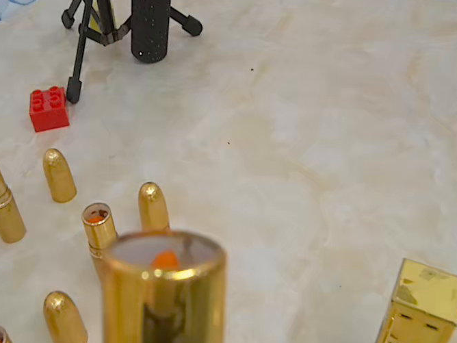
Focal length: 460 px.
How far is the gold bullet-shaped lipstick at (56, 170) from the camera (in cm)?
33.5
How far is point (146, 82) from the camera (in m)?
0.46
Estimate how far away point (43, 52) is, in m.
0.54
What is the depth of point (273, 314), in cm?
26.9
